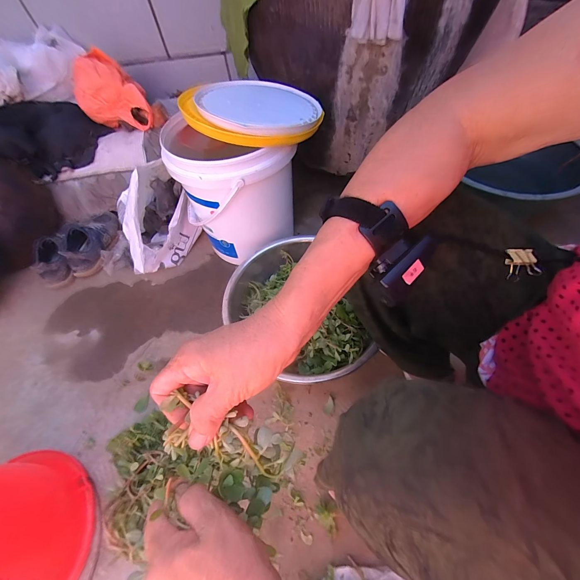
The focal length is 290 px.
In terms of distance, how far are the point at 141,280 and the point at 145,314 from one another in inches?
4.78

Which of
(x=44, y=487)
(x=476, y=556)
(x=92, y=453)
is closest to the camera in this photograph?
(x=476, y=556)

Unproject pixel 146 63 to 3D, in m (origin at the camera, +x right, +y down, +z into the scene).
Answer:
(-0.540, -0.851, 1.087)

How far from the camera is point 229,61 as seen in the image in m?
1.087

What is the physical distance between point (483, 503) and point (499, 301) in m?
0.249

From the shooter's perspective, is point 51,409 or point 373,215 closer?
point 373,215

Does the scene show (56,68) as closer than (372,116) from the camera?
No

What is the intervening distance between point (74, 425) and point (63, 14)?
1301 millimetres

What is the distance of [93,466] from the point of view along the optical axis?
58.4 cm

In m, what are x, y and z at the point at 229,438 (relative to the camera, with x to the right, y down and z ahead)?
(-0.048, 0.118, 0.229)

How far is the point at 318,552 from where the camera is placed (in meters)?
0.490

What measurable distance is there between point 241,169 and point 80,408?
2.059 ft

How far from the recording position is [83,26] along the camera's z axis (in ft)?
3.322

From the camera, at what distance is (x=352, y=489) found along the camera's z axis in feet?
0.535

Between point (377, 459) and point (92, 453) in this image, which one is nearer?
point (377, 459)

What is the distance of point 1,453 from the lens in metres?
0.601

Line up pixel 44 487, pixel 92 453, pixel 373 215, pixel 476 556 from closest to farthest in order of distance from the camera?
pixel 476 556
pixel 373 215
pixel 44 487
pixel 92 453

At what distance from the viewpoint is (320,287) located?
0.226 m

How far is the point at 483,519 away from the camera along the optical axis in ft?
0.429

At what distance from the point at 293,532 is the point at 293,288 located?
0.512 m

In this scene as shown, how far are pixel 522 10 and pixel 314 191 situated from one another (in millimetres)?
876

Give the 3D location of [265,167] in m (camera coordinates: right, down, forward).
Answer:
(-0.049, -0.247, 0.585)

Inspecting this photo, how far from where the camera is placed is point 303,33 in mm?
594
